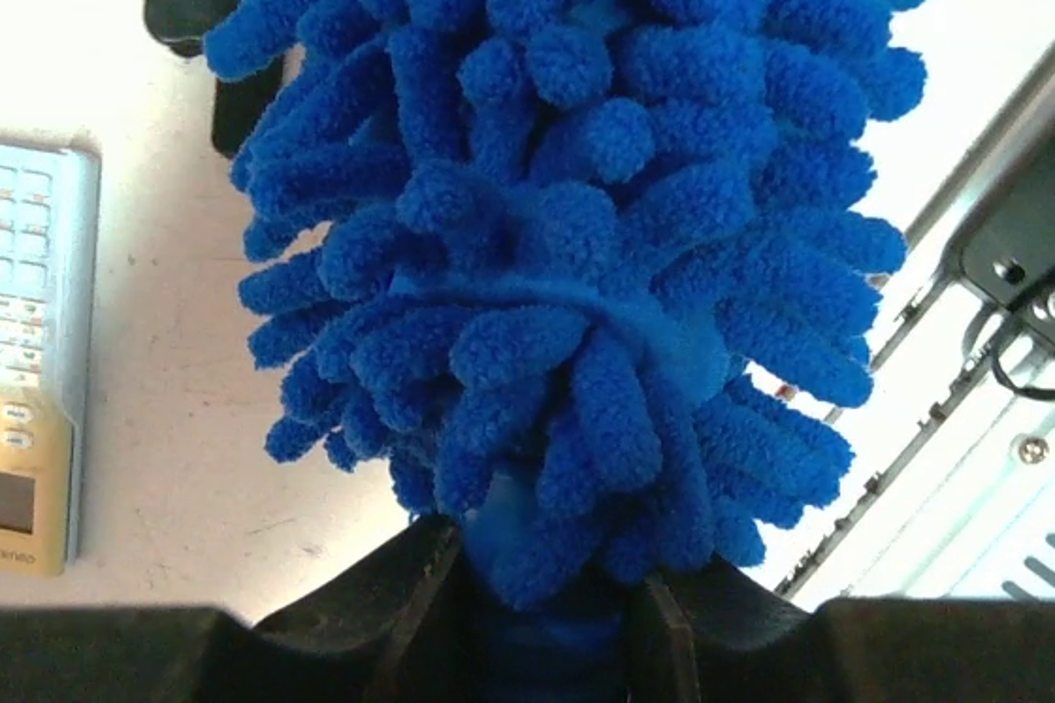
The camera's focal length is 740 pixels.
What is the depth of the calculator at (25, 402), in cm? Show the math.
Physical size: about 15.8 cm
Endpoints: (25, 147), (25, 572)
Size in the image = 572 - 147 = 425 px
Distance from the camera = focal length * physical size / size in the image = 740 * 15.8 / 425 = 27.5 cm
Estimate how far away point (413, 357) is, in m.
0.099
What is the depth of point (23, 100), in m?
0.269
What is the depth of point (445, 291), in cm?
10.2
